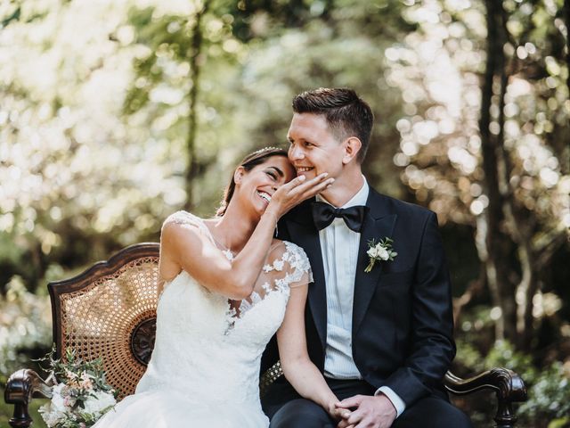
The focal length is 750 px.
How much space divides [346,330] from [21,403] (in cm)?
132

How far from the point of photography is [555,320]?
25.6 feet

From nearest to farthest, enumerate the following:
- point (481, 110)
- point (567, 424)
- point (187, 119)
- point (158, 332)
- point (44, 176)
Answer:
point (158, 332)
point (567, 424)
point (481, 110)
point (187, 119)
point (44, 176)

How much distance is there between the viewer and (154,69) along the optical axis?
6.49 meters

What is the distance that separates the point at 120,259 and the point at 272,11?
3.43 meters

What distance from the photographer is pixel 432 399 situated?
3.00m

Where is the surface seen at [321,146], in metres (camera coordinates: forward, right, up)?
(3.16, 0.15, 0.28)

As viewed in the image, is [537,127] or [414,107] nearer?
[537,127]

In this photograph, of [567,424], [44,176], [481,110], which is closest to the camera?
[567,424]

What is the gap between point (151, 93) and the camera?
689 cm

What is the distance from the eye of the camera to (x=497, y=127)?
19.8 ft

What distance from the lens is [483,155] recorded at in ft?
19.8

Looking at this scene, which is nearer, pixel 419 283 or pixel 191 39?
pixel 419 283

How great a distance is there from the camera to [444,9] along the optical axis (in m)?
6.68

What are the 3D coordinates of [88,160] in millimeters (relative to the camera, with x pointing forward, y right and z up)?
(9023, -2370, 650)

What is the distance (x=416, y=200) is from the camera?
9.53 metres

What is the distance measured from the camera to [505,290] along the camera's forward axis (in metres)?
6.20

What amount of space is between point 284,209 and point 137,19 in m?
3.46

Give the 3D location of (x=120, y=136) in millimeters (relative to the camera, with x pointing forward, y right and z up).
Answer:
(9555, -2100, 985)

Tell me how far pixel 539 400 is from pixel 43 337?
4674 mm

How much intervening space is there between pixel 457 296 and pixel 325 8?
394 cm

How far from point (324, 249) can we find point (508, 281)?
140 inches

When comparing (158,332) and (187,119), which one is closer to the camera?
(158,332)
